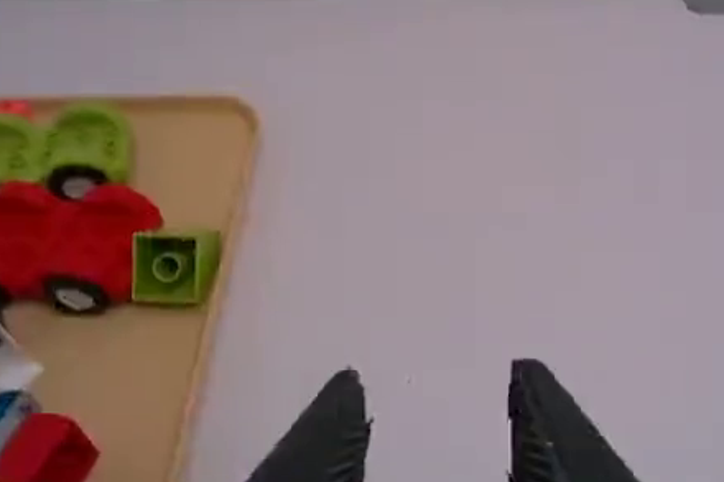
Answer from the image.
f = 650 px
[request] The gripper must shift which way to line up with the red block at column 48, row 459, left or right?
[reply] left
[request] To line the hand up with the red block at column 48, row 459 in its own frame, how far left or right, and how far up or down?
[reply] 0.140 meters left, 0.123 meters down
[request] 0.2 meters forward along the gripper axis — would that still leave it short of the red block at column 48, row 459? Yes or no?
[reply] no
